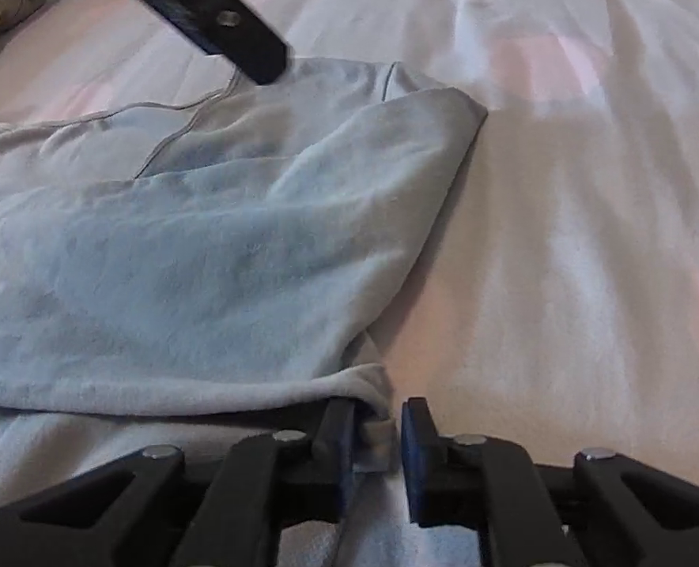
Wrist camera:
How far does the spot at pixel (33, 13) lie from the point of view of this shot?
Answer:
Approx. 539 mm.
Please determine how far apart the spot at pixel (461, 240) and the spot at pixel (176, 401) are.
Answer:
Approx. 113 mm.
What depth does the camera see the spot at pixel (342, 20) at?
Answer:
Approx. 359 mm.
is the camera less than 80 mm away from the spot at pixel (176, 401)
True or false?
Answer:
False.
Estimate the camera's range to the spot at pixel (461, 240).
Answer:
Approx. 211 mm.
